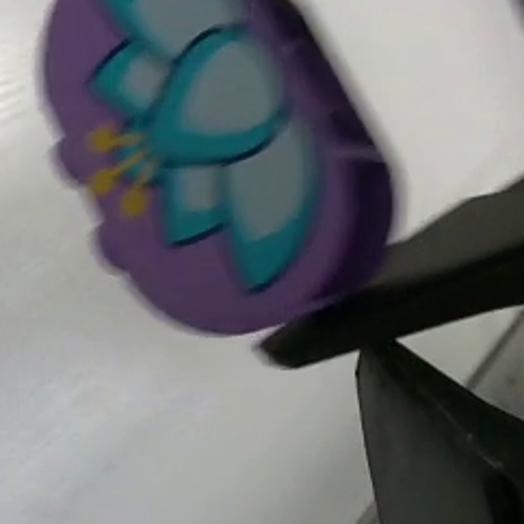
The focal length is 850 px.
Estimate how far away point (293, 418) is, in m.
0.49
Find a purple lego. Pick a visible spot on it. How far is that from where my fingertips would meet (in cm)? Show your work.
Where the fingertips would meet: at (168, 356), depth ≈ 14.9 cm
Purple lego: at (215, 139), depth ≈ 12.0 cm
Ahead = object depth − fingertip depth = 12.0 − 14.9 = -2.9 cm
Right of the fingertips ≈ 0.8 cm
Down from the fingertips ≈ -3.4 cm
Total distance = √(ahead² + right² + down²) = √((-2.9)² + 0.8² + (-3.4)²) = 4.5 cm
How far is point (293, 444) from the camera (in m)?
0.49
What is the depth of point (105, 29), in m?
0.13
